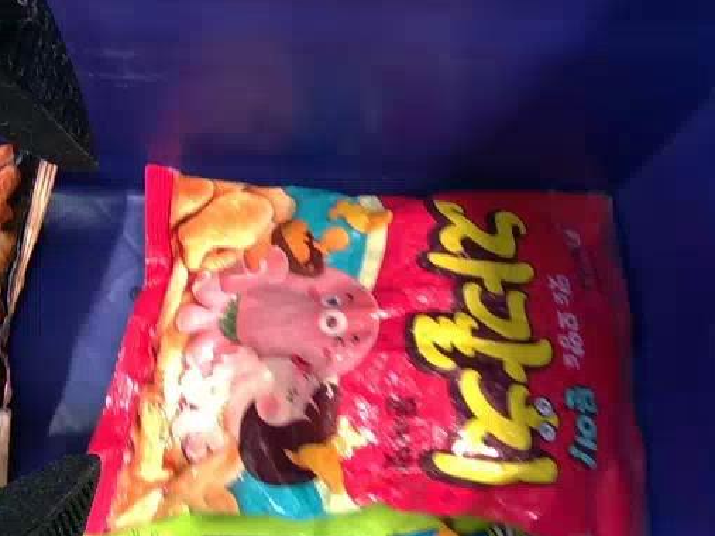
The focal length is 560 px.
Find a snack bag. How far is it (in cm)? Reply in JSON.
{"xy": [334, 351], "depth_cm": 21.8}
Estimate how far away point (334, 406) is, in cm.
21.1
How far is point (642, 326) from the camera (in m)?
0.256
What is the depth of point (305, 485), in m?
0.211
